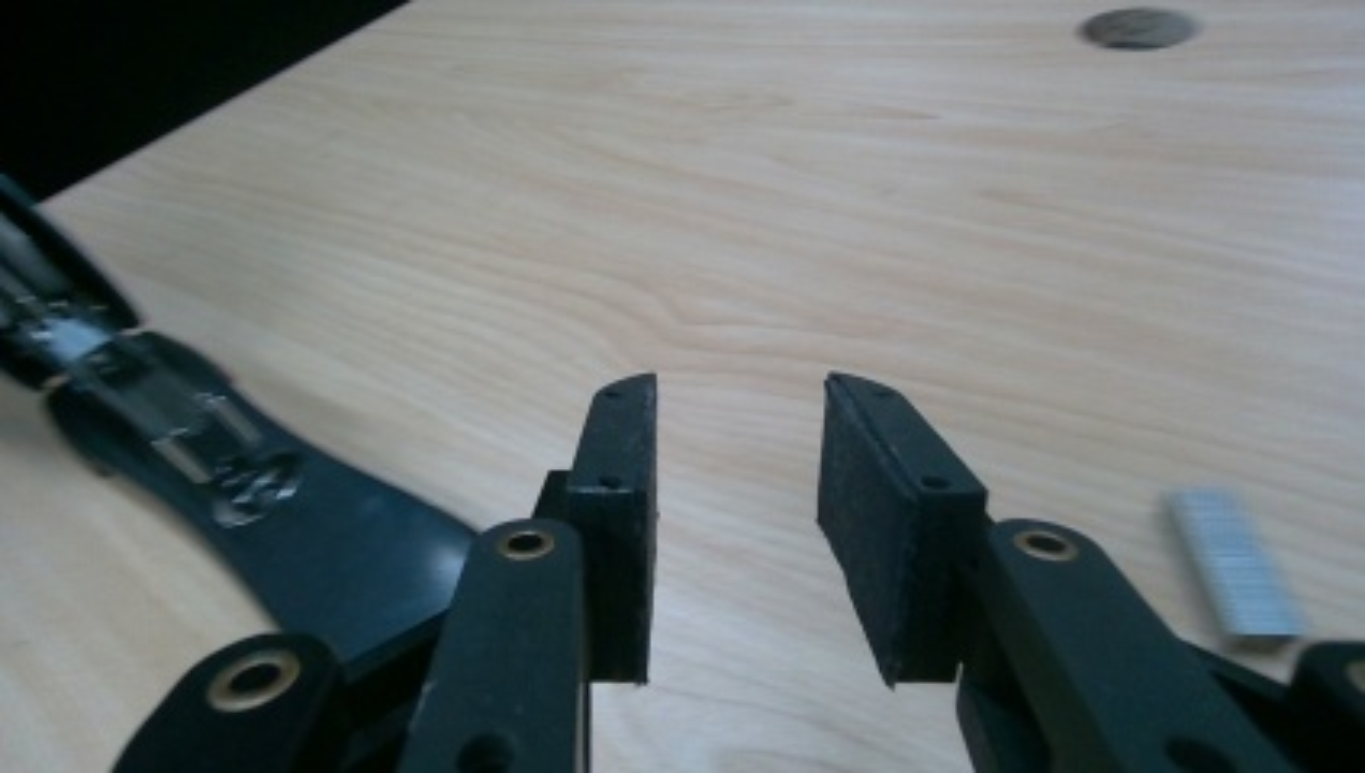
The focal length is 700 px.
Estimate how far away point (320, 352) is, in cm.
27.7
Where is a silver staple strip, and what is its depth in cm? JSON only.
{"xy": [1237, 574], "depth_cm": 14.7}
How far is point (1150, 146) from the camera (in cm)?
27.0
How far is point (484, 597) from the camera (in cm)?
6.1
